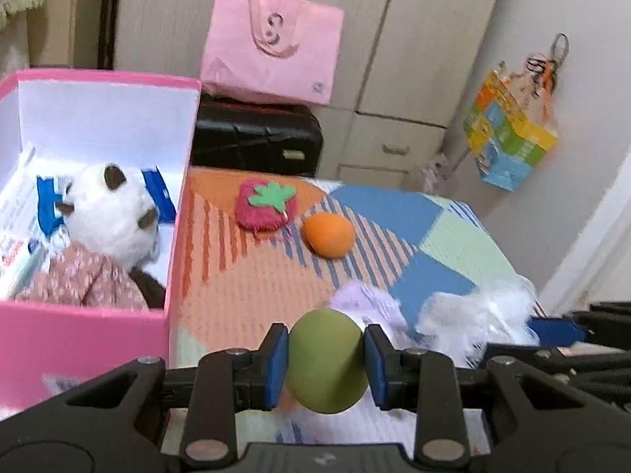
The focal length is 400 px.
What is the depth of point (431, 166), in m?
1.283
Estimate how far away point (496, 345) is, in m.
0.193
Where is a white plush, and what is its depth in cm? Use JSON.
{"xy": [109, 212], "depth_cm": 24.7}
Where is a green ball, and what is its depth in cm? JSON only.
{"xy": [324, 377], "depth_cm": 14.1}
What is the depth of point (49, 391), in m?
0.165
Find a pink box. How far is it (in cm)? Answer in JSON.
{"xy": [40, 100], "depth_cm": 31.8}
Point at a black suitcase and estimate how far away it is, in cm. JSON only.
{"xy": [235, 134], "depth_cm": 88.2}
